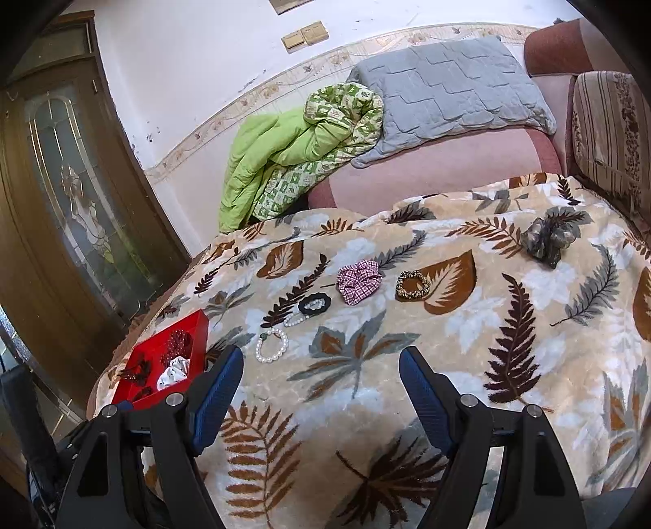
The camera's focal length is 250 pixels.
Which is nearer to the camera, would you say: the spot at pixel x=171, y=159 or the spot at pixel x=200, y=82?
Answer:
the spot at pixel x=200, y=82
Is the spot at pixel x=229, y=109 more in the foreground than the spot at pixel x=392, y=87? True or false?
Answer:
false
How far do you reckon the spot at pixel x=209, y=191 is from the spot at pixel x=493, y=192?
Answer:
119.0 cm
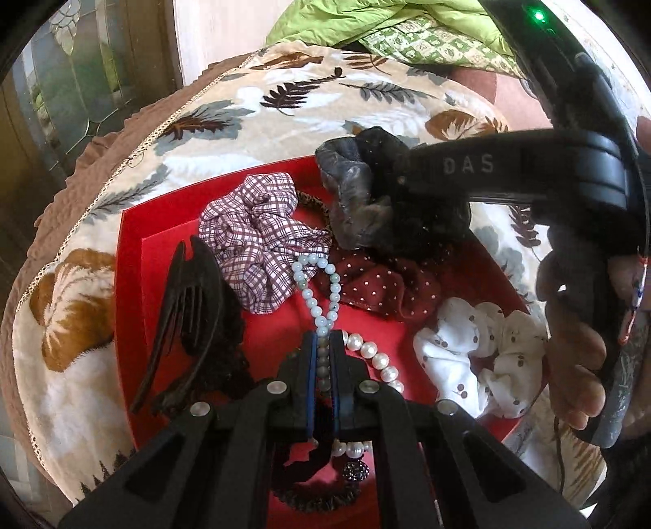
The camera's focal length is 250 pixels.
Which is nearer to the camera, would you say: the spot at pixel x=297, y=180 or the spot at pixel x=384, y=124?
Answer:
the spot at pixel x=297, y=180
Is the spot at pixel x=464, y=156 more in the foreground than the spot at pixel x=269, y=238? True or false?
Answer:
true
How far do you reckon the spot at pixel x=384, y=124 is from the spot at pixel x=143, y=425?
Answer:
39.8 cm
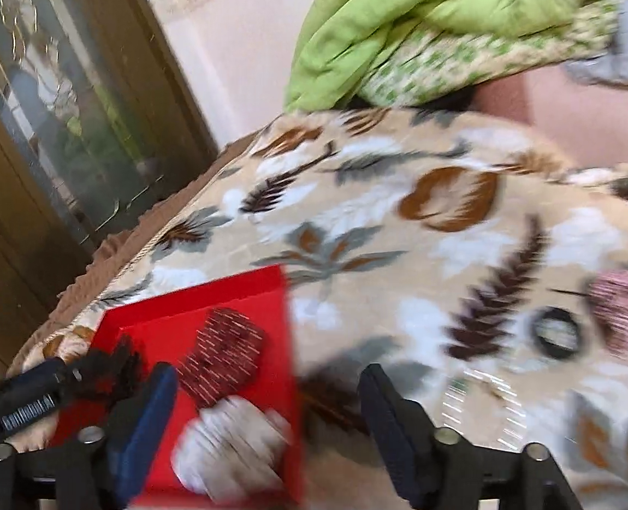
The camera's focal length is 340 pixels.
Which is nearer to the camera, would you say: the spot at pixel x=157, y=126 or the spot at pixel x=102, y=191?
Answer:
the spot at pixel x=102, y=191
Is the spot at pixel x=353, y=361 more in the foreground than the spot at pixel x=279, y=36? True or false?
Answer:
true
How far do you reckon the spot at pixel x=62, y=128 is from the spot at pixel x=427, y=302?
Answer:
92.8 cm
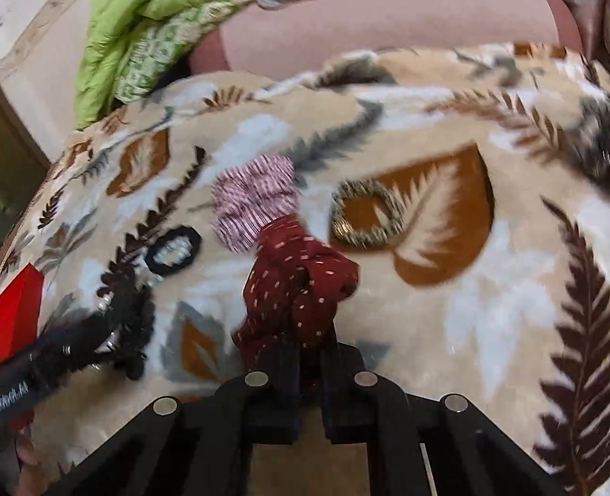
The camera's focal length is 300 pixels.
Which is nearer to the camera, would you say: the spot at pixel x=354, y=461 or the spot at pixel x=349, y=323?
Answer:
the spot at pixel x=354, y=461
Is the spot at pixel x=452, y=26 more in the foreground than the spot at pixel x=476, y=367? True or false?
Answer:
false
How far do you reckon the spot at pixel x=452, y=26 is from the spot at pixel x=476, y=367?
Answer:
49.4 cm
